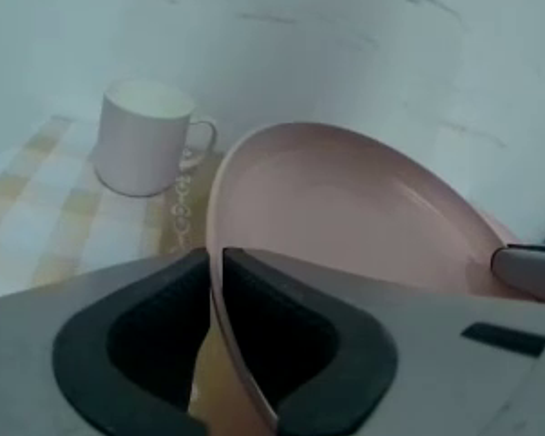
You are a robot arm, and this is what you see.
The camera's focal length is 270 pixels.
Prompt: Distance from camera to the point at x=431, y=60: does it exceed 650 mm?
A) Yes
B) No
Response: B)

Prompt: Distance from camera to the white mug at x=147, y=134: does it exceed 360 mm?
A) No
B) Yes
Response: A)

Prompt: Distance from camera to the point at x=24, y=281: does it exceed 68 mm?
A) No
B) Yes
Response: B)

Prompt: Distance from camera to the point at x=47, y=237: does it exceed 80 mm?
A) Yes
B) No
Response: A)

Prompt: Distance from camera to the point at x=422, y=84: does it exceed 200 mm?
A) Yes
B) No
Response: A)

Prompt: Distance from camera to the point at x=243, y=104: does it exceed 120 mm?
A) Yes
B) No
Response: A)

